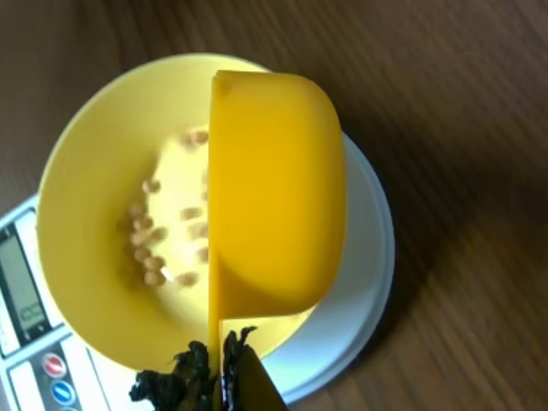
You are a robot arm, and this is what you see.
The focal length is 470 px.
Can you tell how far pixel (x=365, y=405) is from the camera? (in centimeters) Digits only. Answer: 22.2
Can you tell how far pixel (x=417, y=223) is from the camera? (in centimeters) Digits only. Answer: 23.5
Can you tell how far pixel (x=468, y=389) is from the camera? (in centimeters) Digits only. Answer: 21.8
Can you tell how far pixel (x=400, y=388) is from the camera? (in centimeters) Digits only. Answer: 22.2
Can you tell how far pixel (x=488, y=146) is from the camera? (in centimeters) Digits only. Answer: 23.8
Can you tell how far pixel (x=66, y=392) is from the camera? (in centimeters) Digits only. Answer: 22.4
